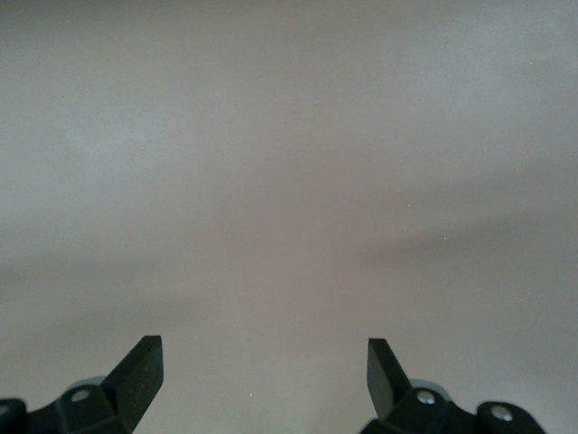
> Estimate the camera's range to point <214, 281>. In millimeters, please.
It's about 579 mm away.
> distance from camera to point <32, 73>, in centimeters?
Estimated at 51.7 cm.
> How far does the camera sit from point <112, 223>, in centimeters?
56.1 cm from the camera.
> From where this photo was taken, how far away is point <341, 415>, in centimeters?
62.6 cm from the camera.
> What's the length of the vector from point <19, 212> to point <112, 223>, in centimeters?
Estimated: 15.2 cm.
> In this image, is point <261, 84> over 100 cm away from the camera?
No
